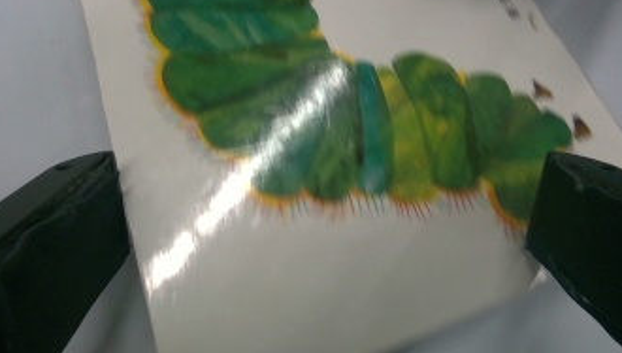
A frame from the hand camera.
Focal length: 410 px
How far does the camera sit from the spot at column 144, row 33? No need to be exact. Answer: 96 millimeters.
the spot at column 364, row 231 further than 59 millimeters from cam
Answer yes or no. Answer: Yes.
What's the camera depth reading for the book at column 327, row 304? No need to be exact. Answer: 81 millimeters.
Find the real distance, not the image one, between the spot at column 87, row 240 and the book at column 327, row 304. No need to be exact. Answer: 46 millimeters.
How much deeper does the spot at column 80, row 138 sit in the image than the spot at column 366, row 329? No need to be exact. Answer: 27 millimeters.
